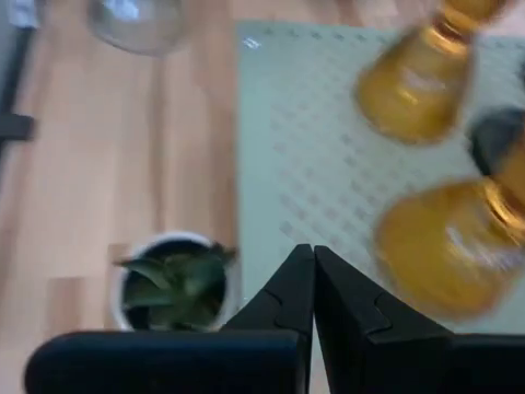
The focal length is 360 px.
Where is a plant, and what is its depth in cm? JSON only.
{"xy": [177, 286], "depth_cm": 21.3}
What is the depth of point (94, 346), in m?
0.034
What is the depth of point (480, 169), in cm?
20.9
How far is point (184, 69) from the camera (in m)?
0.395
